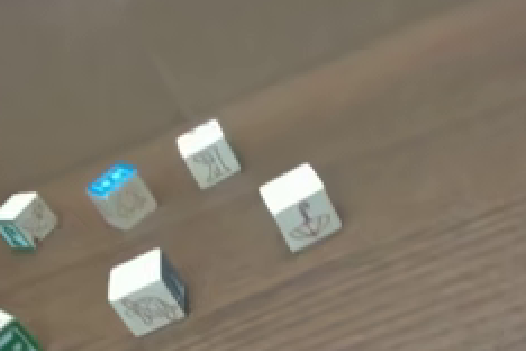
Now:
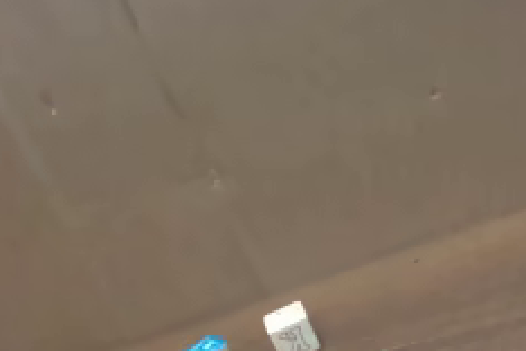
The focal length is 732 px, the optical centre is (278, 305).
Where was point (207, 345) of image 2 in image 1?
[116, 174]
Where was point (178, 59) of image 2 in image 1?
out of view
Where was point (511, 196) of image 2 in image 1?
out of view
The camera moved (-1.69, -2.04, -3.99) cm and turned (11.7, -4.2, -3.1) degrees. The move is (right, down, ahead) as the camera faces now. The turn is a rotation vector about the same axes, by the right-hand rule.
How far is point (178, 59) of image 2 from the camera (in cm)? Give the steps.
In image 1: out of view, so can't triangulate
Estimated depth: about 56.5 cm
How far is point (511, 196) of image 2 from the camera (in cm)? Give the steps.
In image 1: out of view, so can't triangulate
Estimated depth: about 57.7 cm
